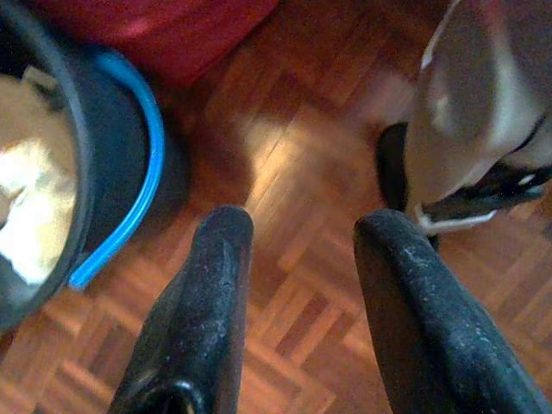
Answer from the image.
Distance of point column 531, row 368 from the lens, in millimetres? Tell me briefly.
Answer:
Point column 531, row 368 lies at roughly 508 millimetres from the camera.
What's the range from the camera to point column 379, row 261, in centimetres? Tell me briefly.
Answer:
Point column 379, row 261 lies at roughly 7.9 centimetres from the camera.
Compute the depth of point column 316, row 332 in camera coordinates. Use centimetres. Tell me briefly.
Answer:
From where the picture was taken, point column 316, row 332 is about 54.9 centimetres away.
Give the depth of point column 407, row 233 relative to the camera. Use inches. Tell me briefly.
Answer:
Point column 407, row 233 sits 3.1 inches from the camera.
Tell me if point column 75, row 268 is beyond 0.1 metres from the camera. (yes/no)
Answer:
Yes.
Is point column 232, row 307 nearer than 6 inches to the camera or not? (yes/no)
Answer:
Yes.
